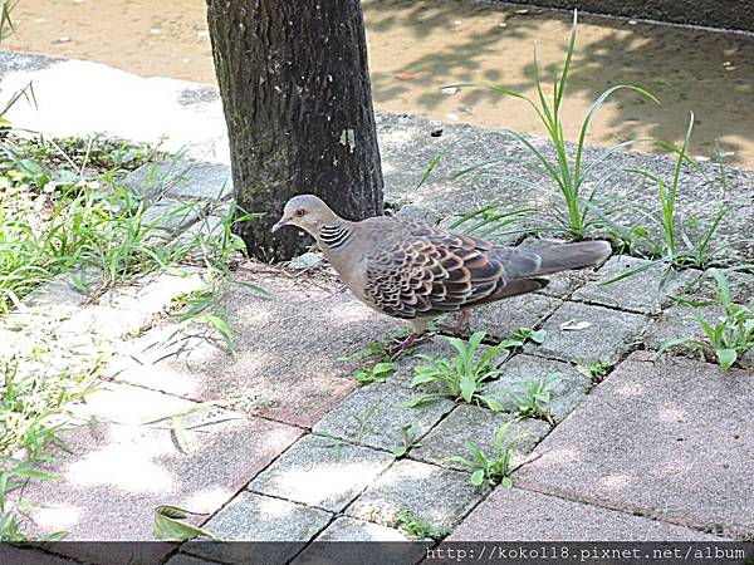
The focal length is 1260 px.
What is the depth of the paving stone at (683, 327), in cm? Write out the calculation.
Endpoints: (647, 332), (720, 316)
True size ≈ 25.3 cm
Size in pixels = sqrt((720 - 647)^2 + (332 - 316)^2) = 75 px
Depth = focal length * true size / size in pixels = 1260 * 25.3 / 75 = 425.0 cm
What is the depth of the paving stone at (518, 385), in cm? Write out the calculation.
Endpoints: (489, 383), (579, 402)
True size ≈ 28.8 cm
Size in pixels = sqrt((579 - 489)^2 + (402 - 383)^2) = 92 px
Depth = focal length * true size / size in pixels = 1260 * 28.8 / 92 = 394.4 cm
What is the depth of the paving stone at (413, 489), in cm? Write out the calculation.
Endpoints: (346, 513), (480, 497)
True size ≈ 36.8 cm
Size in pixels = sqrt((480 - 346)^2 + (513 - 497)^2) = 135 px
Depth = focal length * true size / size in pixels = 1260 * 36.8 / 135 = 343.5 cm
